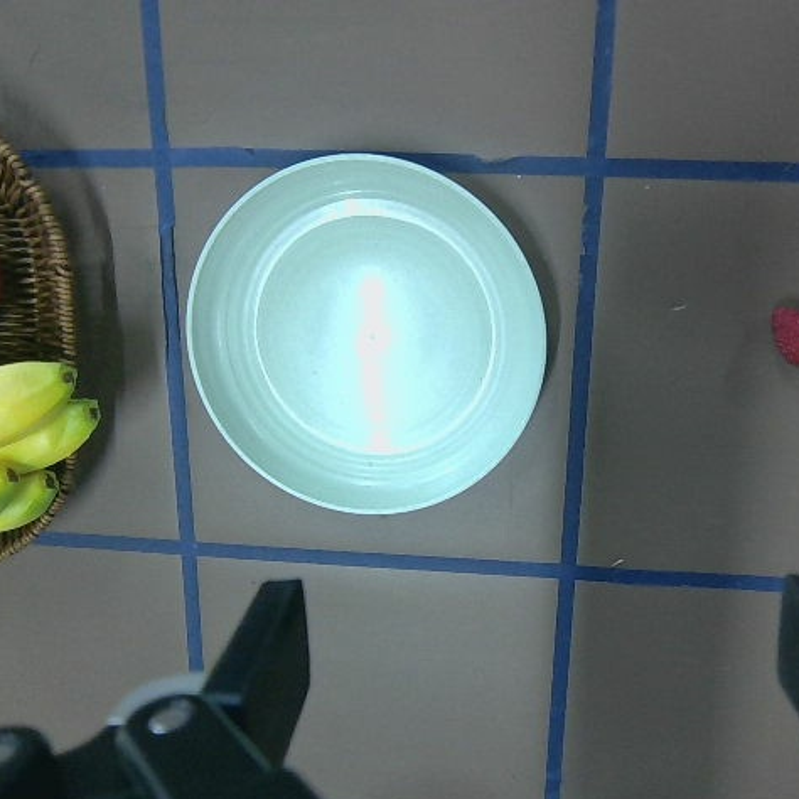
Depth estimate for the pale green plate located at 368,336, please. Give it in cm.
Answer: 44.4 centimeters
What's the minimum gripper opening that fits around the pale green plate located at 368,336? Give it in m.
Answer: 0.197 meters
